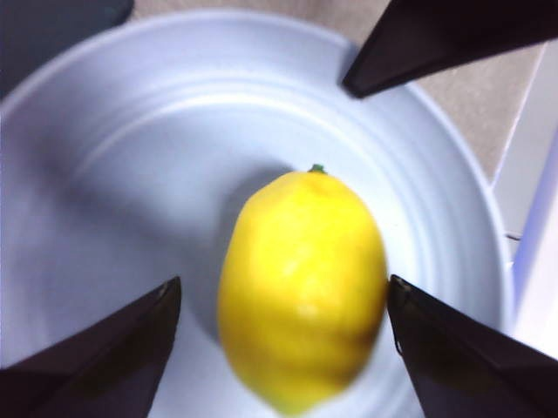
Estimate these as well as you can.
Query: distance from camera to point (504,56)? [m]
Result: 0.268
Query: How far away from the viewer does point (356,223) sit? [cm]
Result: 13.0
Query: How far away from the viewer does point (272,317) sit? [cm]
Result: 11.7
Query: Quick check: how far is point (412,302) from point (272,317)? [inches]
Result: 1.6
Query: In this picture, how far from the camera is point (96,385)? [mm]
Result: 71
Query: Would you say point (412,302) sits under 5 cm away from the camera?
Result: No.
